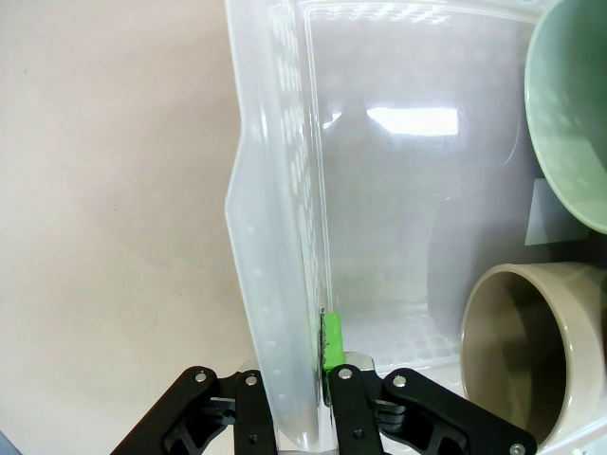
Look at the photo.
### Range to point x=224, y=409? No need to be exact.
About 10 centimeters from the camera.

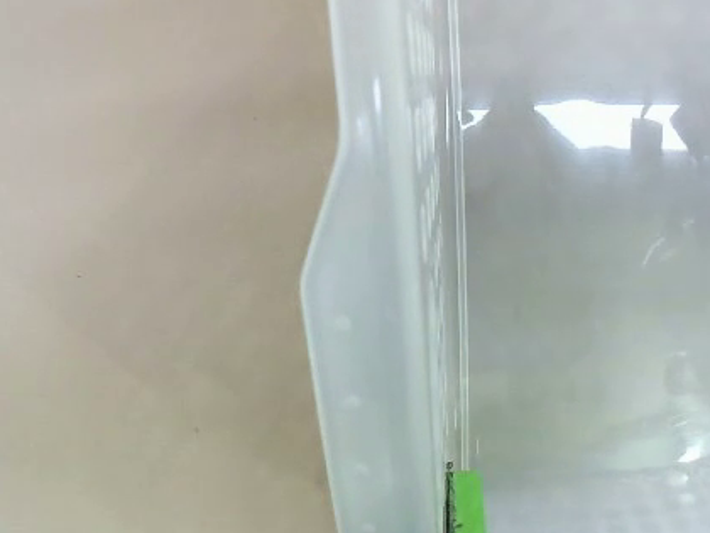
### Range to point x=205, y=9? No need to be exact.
About 14 centimeters from the camera.

